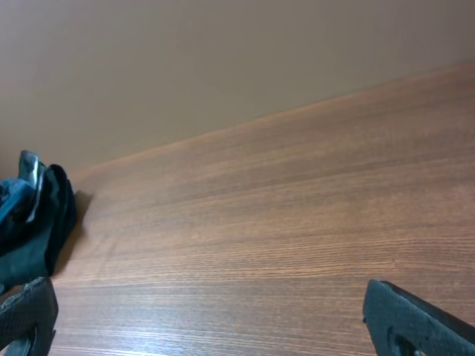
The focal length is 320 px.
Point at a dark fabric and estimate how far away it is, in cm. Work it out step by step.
Location: (24, 248)
Edge pixels: (8, 221), (57, 258)
Span in pixels = sqrt((57 - 8)**2 + (258 - 221)**2) = 61 px
True span ~ 9.4 cm
Depth = focal length * true span / span in pixels = 320 * 9.4 / 61 = 49.3 cm
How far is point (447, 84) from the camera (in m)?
0.455
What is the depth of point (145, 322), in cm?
33.2
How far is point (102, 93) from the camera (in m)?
0.686
